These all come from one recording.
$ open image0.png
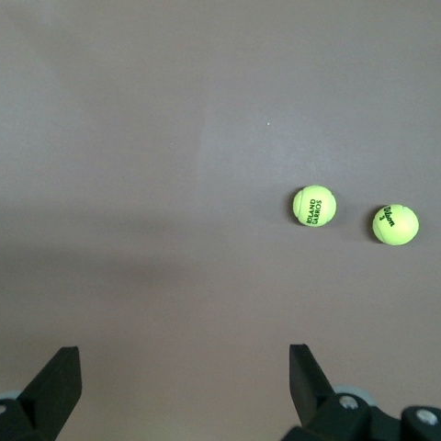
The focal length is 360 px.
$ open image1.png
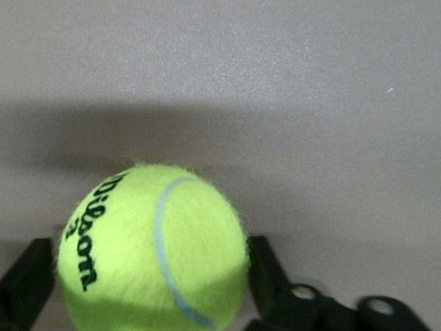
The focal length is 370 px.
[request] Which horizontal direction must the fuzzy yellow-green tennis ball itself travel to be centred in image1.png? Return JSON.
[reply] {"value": "right"}
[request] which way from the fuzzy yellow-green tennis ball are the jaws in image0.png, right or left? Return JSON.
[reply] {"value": "left"}
